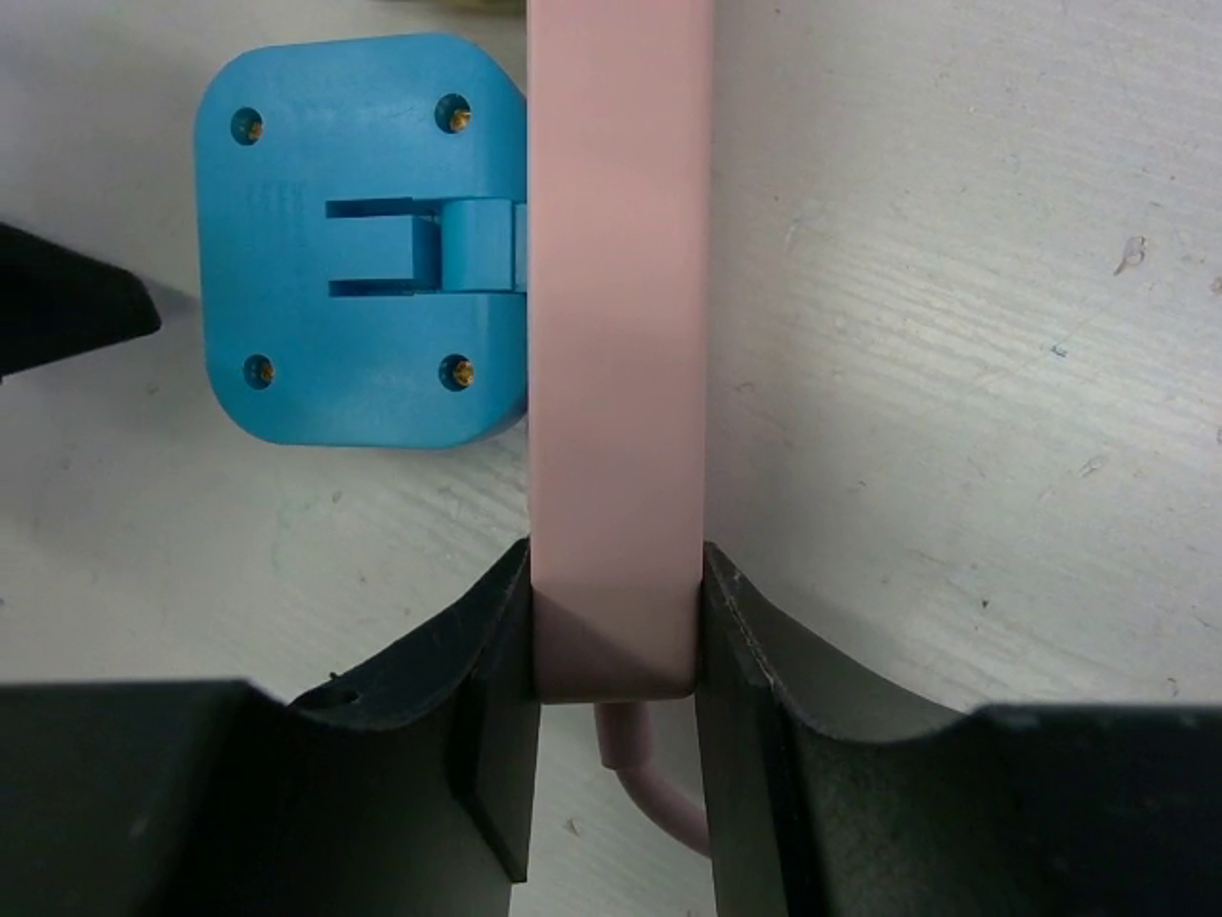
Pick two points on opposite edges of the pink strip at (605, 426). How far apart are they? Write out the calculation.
Physical size ≈ 2.7 cm
Endpoints: (529, 426), (705, 426)
Size in the image = 705 - 529 = 176 px
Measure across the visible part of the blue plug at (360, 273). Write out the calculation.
Physical size ≈ 6.5 cm
Endpoints: (360, 39), (360, 446)
Size in the image = 446 - 39 = 407 px
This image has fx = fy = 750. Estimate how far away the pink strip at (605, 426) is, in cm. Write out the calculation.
Depth = focal length * physical size / size in the image = 750 * 2.7 / 176 = 11.5 cm
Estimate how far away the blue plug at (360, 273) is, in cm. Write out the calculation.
Depth = focal length * physical size / size in the image = 750 * 6.5 / 407 = 12.0 cm
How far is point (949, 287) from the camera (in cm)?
14.0
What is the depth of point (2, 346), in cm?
15.8
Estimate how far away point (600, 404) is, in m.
0.12
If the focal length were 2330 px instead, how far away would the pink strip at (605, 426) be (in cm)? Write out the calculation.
Depth = focal length * physical size / size in the image = 2330 * 2.7 / 176 = 35.7 cm
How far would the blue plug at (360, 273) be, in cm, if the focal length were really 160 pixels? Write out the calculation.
Depth = focal length * physical size / size in the image = 160 * 6.5 / 407 = 2.6 cm
